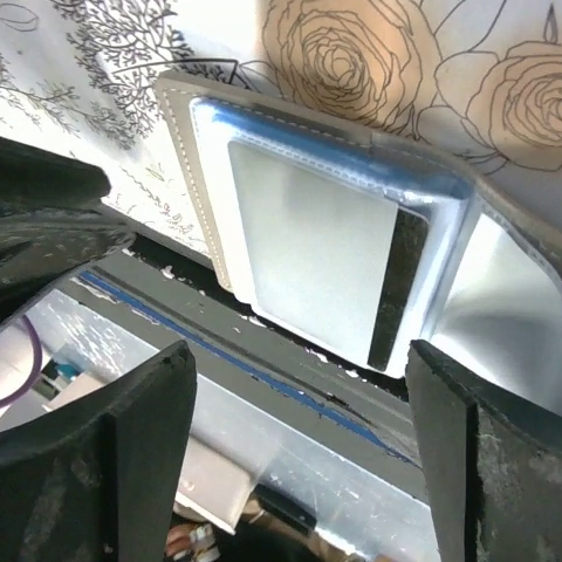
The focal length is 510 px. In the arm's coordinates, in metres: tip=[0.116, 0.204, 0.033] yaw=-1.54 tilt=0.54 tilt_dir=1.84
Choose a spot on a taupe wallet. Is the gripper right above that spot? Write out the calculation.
Taupe wallet: at (376, 248)
Spot straight below the gripper: (332, 299)
Error right in the picture ≈ 0.011 m
Error up in the picture ≈ 0.033 m
Picture right, in the arm's axes = (cos(yaw), sin(yaw)) = (cos(-1.54), sin(-1.54)) = (0.031, -1.000)
Picture up, in the arm's axes = (-sin(yaw), cos(yaw)) = (1.000, 0.031)
Move = error right × picture right + error up × picture up = 0.011 × (0.031, -1.000) + 0.033 × (1.000, 0.031) = (0.033, -0.010) m
New position = tip + move = (0.116, 0.204) + (0.033, -0.010) = (0.149, 0.194) m
Distance to move = √(0.033² + (-0.010)²) = 0.034 m
Lined up (within 0.02 m)? 0.034 ≥ 0.02, so no
